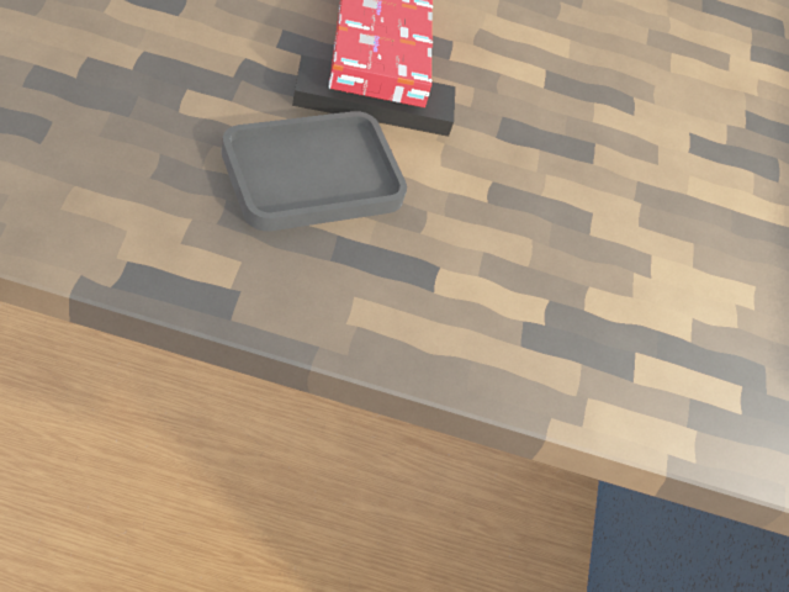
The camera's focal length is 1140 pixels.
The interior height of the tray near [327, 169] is 0.3 in.
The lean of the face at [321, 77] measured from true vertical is 90 deg.
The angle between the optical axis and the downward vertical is 38 deg.
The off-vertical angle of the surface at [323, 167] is 90 deg.
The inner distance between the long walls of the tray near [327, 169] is 3.0 in.
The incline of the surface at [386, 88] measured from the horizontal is 81 deg.
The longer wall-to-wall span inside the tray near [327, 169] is 4.1 in.
